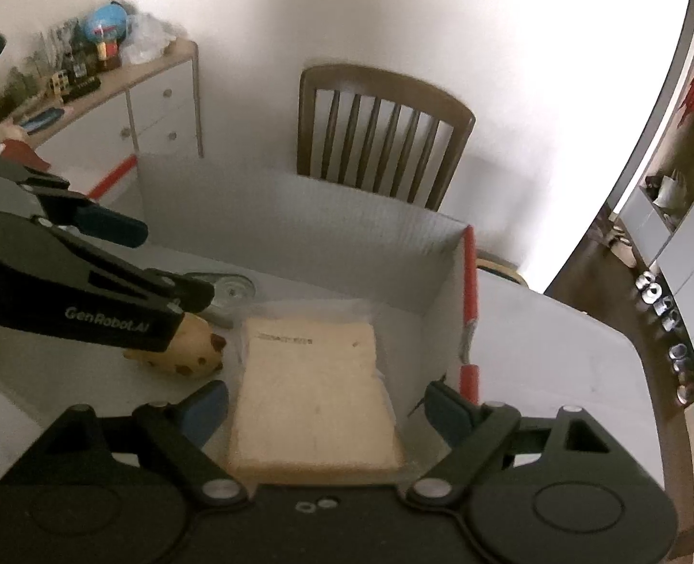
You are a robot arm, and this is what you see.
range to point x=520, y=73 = 0.719m
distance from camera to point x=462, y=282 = 0.216m
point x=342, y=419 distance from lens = 0.159m
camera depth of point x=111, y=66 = 0.693m
